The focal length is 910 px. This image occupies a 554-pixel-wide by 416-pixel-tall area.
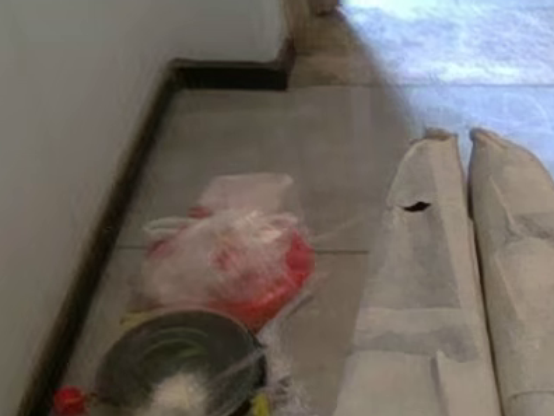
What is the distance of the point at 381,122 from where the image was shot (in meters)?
1.345

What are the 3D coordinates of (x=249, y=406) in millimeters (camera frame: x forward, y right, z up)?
(901, -25, -194)

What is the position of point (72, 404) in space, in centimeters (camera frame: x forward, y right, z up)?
(96.6, -20.7, -20.1)

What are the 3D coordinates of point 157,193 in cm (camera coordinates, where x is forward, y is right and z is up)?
(127.2, -15.9, 1.8)

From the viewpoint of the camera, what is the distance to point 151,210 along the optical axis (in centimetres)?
124.8

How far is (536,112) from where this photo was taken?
1325 mm

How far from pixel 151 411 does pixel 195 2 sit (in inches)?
27.32

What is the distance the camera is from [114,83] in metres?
1.218

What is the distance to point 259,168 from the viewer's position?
50.74 inches

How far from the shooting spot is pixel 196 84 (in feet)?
4.783

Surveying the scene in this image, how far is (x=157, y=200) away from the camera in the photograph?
49.65 inches

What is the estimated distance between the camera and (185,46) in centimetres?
142.5

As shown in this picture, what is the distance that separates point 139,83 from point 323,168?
0.287 meters

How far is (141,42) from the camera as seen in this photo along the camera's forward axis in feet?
4.344
